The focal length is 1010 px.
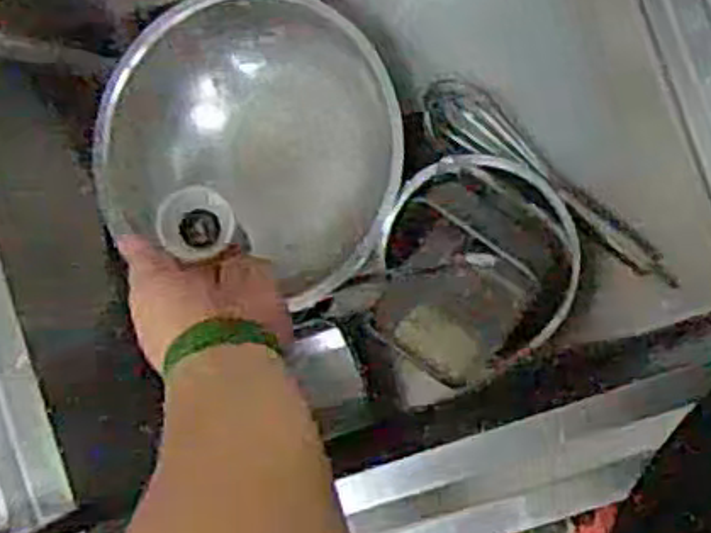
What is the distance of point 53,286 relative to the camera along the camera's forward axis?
2.863 ft

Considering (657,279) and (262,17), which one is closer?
(657,279)

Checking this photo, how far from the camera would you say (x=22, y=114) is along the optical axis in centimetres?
85.6

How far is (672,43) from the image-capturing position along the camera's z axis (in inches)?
24.07

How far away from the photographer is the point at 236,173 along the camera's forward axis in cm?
97.0

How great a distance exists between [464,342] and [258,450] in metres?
0.356

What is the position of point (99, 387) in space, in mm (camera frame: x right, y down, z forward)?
(-191, 91, 840)

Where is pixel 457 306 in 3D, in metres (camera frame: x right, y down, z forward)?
(0.085, 0.032, 0.840)

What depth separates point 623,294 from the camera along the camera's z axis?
83.2 centimetres

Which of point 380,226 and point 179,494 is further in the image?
point 380,226

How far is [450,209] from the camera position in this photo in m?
0.826

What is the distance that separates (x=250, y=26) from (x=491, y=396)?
391 mm

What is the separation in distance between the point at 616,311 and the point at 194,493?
449 mm

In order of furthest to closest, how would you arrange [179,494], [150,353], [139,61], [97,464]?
[139,61] > [97,464] > [150,353] > [179,494]

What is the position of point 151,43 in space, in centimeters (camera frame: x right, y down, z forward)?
(-17.3, -19.6, 91.4)

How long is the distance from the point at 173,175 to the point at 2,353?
222mm

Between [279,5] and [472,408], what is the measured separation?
0.393 meters

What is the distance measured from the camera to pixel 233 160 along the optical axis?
966 mm

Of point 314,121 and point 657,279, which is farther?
point 314,121

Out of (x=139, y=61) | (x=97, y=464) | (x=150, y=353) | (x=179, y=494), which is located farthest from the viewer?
(x=139, y=61)

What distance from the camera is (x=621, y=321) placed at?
32.76 inches

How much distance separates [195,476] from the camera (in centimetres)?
49.7

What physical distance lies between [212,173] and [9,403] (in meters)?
0.269
